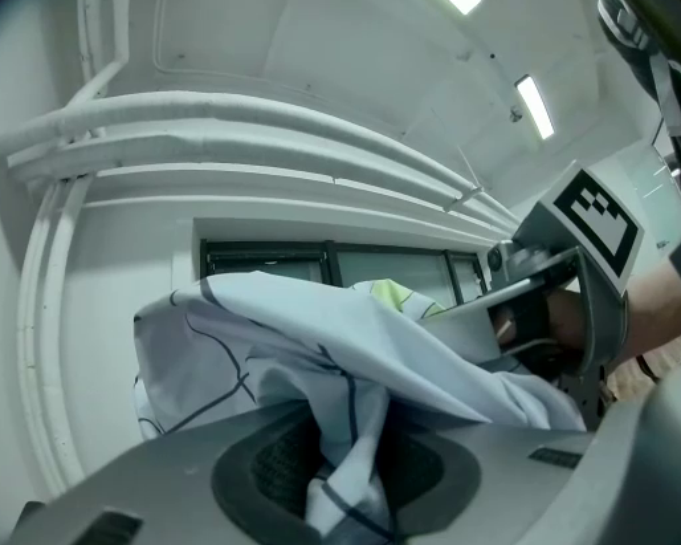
Pixel (493, 206) lies at roughly 1.9 m from the camera.
Measured from the camera, pixel (339, 280) is 1.5 m away.
The camera is separated from pixel (183, 267) by 0.8 m.
From pixel (183, 267) to pixel (493, 206) it is 2.7 m.
Looking through the camera, pixel (471, 194) is about 1.5 m away.
Checking pixel (517, 223) against pixel (318, 252), the one with less depth is pixel (318, 252).
